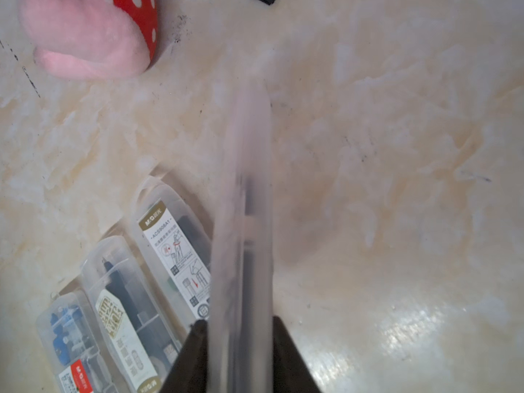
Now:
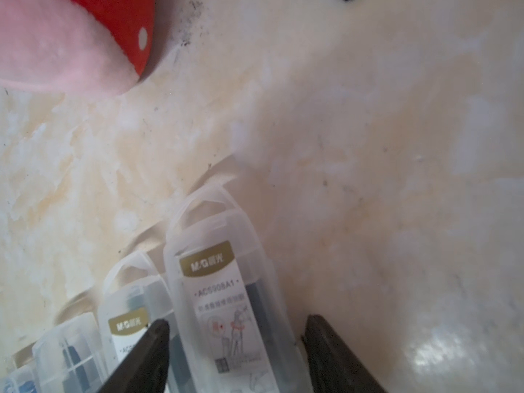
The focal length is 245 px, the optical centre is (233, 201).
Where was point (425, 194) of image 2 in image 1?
[324, 98]
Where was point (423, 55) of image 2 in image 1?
[312, 27]
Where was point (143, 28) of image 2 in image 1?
[154, 29]
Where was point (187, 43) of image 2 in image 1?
[178, 40]
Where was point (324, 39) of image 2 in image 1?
[260, 27]
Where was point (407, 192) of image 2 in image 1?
[315, 99]
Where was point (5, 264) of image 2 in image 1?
[42, 225]
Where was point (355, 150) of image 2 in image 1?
[285, 83]
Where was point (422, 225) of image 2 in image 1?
[325, 114]
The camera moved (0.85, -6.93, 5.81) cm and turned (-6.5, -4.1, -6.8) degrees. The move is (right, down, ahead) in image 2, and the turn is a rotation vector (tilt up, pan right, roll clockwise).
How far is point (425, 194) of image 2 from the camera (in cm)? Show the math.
In image 1: (324, 98)
Lens distortion: small, but non-square pixels can throw off triangulation
Depth by eye: about 8.7 cm
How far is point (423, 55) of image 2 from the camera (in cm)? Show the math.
In image 1: (312, 27)
Lens distortion: small, but non-square pixels can throw off triangulation
Depth by eye: about 8.8 cm
